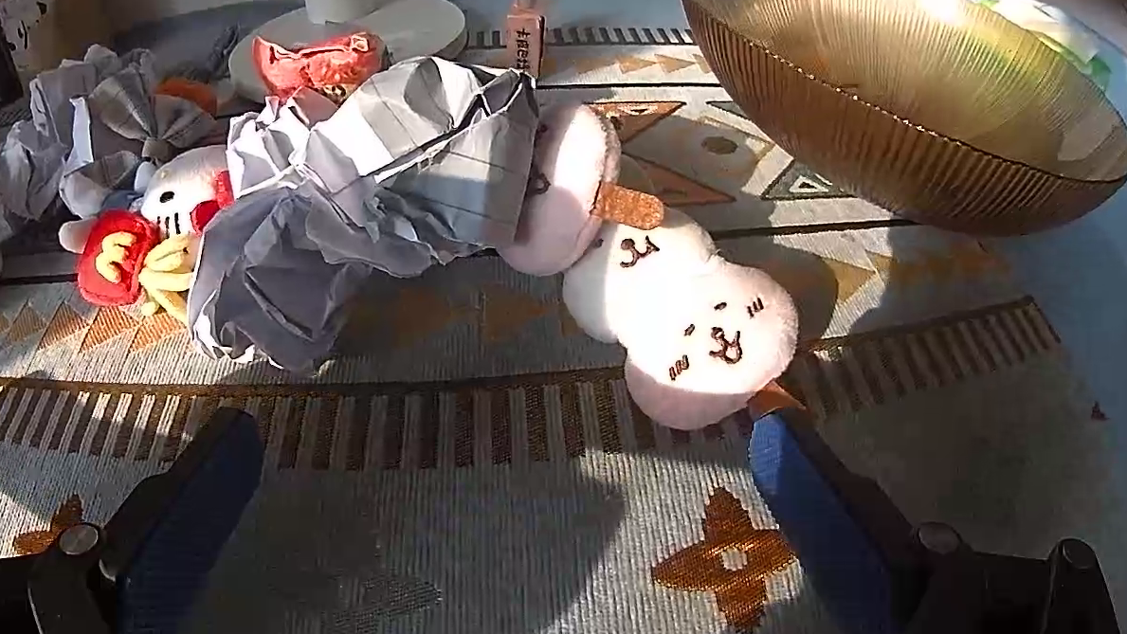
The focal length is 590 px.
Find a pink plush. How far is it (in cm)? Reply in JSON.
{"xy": [577, 152], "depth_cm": 17.1}
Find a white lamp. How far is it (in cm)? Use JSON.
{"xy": [413, 24], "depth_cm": 35.8}
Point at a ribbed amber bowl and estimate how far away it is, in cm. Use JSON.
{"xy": [899, 87], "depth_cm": 30.1}
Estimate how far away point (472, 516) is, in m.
0.14
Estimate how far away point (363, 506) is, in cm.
14.7
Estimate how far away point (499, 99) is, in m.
0.15
